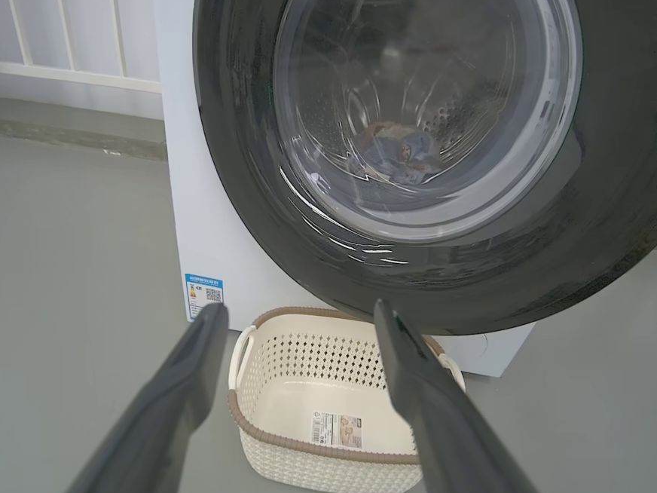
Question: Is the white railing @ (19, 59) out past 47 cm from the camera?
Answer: Yes.

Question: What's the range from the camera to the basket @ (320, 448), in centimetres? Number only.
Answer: 36.8

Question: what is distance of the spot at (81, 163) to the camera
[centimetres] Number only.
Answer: 115.5

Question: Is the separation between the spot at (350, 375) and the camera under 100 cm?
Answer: Yes.

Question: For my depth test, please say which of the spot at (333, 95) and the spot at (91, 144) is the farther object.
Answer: spot at (91, 144)

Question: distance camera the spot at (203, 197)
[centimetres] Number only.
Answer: 49.7

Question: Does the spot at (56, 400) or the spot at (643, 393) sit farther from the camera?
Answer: spot at (643, 393)

